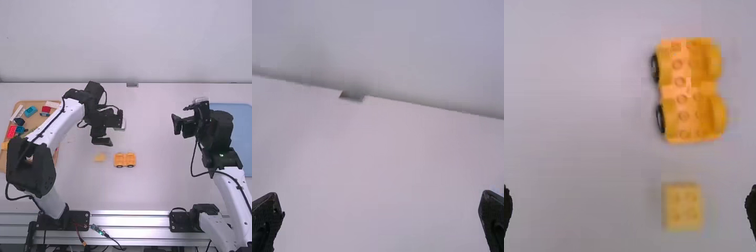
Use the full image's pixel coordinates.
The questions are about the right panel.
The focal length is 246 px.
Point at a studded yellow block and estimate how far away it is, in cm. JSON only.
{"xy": [683, 207], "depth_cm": 22.4}
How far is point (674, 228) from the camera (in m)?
0.244
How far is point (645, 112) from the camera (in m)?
0.243
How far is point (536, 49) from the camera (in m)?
0.240
